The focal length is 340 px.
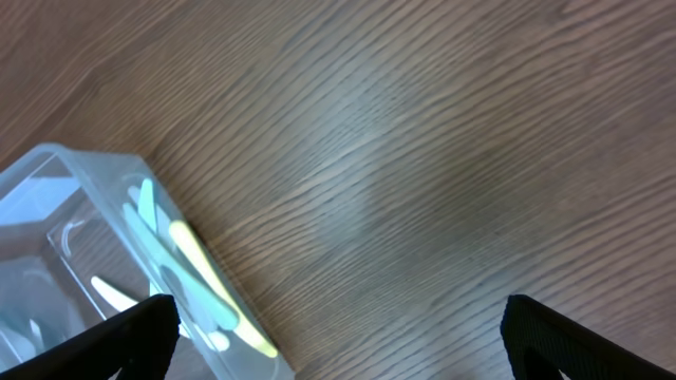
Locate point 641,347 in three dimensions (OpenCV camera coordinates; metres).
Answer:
(0.270, 0.140, 0.299)

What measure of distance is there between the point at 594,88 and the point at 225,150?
0.34m

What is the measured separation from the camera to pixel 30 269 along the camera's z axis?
15.86 inches

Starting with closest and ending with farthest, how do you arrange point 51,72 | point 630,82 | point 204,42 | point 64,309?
point 630,82 → point 204,42 → point 51,72 → point 64,309

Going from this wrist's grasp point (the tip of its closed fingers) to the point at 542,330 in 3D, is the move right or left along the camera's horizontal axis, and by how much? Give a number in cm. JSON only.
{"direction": "right", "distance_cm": 4.7}

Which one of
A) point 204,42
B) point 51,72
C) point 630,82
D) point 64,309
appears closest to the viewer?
point 630,82

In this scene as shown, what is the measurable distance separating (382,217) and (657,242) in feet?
0.76

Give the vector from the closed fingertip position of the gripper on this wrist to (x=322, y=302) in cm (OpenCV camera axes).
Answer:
(-1.2, 8.0, 25.2)

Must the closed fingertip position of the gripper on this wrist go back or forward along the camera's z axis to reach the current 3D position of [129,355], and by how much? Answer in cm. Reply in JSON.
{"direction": "back", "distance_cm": 1.9}

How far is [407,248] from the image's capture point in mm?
325

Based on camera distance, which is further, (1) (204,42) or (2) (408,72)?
(1) (204,42)

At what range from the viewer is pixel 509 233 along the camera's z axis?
0.31m

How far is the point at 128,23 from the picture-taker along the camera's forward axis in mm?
349

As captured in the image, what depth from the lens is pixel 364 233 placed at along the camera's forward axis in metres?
0.33

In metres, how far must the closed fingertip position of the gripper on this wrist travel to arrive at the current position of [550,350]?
0.05

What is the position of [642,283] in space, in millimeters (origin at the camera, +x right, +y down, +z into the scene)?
(266, 82, 293)

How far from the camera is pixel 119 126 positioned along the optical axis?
1.196 feet

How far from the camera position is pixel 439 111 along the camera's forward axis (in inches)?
12.05

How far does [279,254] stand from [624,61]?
1.137 ft

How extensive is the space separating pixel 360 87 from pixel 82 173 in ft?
0.79

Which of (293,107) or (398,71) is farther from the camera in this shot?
(293,107)

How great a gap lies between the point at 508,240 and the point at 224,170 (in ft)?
0.92

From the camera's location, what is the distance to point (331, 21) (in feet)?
1.03

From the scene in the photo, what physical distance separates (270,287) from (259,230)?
6.1 cm

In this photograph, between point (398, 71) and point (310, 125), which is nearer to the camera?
point (398, 71)

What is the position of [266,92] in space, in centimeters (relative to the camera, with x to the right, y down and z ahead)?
(-6.6, -9.3, 33.2)

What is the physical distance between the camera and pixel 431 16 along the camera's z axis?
0.30 metres
